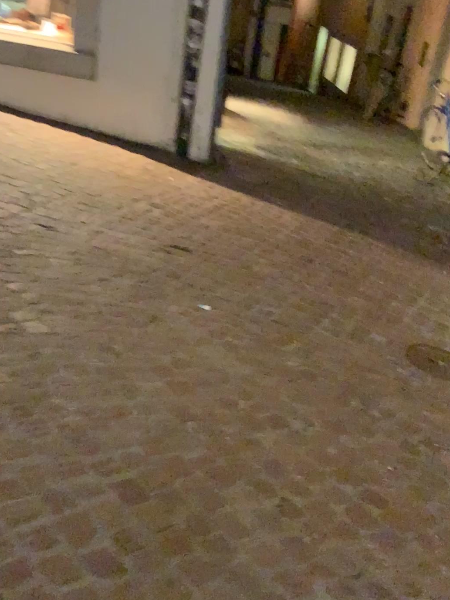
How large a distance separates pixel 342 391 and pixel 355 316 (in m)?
0.80

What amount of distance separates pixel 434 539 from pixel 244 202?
3013mm

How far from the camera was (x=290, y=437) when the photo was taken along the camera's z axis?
2418 millimetres

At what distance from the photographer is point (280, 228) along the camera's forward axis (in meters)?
4.44

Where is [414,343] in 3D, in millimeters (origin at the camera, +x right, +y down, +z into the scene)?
(932, 212, 3421)

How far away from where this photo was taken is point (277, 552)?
6.15ft

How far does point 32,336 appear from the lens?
8.56ft

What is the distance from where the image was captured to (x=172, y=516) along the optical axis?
6.23ft

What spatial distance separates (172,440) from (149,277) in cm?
132

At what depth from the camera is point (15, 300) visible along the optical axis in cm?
285

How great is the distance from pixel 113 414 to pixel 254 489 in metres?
0.53

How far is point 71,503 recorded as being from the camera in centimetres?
184

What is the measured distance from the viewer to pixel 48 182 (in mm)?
4290

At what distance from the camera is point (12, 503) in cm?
178

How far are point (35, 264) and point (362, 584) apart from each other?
2.08 metres

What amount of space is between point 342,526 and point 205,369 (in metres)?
0.89

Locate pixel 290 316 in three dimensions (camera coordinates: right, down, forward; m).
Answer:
(0.32, 0.08, 3.37)

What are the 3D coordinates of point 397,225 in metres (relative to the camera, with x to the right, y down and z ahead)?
(1.23, -0.53, 4.98)
